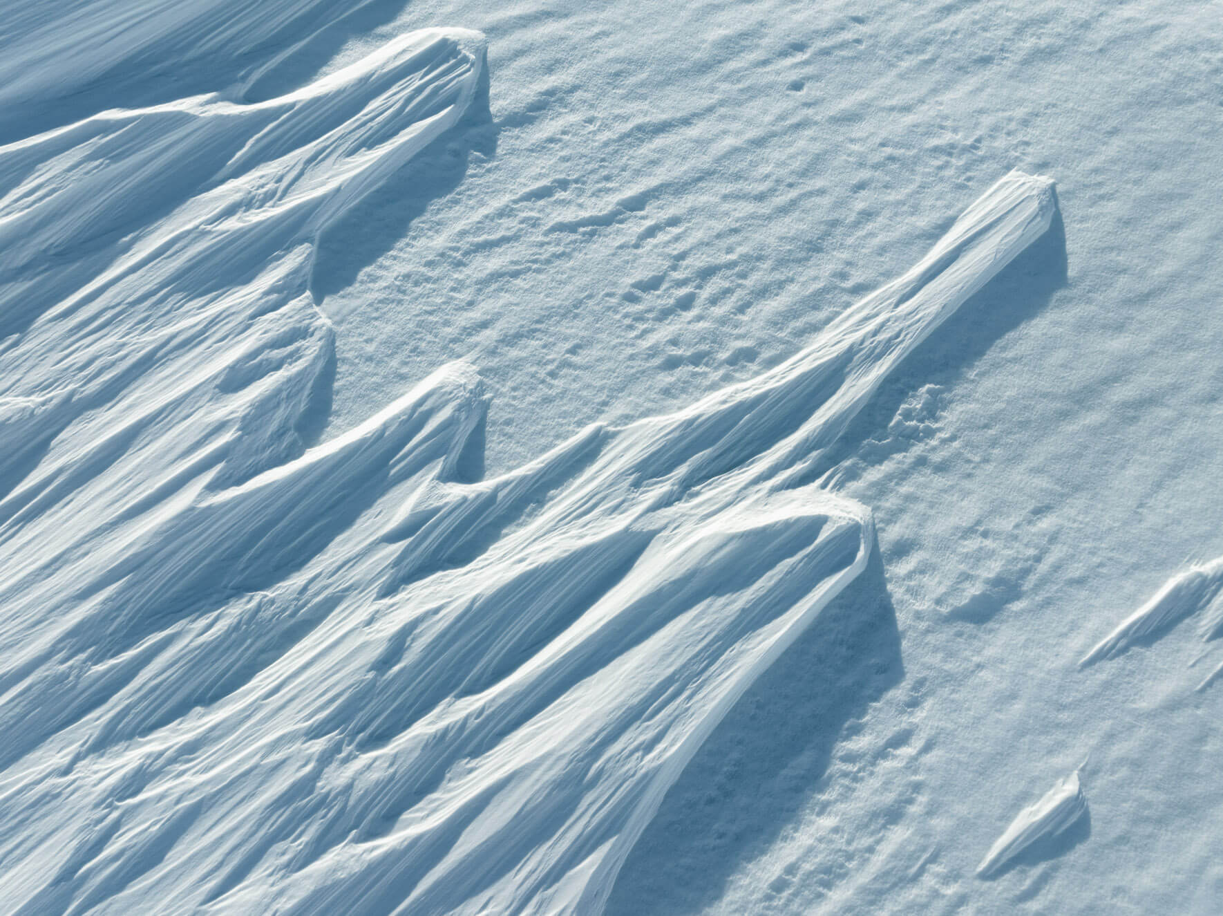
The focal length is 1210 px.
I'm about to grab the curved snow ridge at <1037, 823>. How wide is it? about 0.10 m
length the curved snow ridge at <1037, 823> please about 0.33 m
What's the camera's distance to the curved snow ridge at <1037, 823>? about 2.94 m
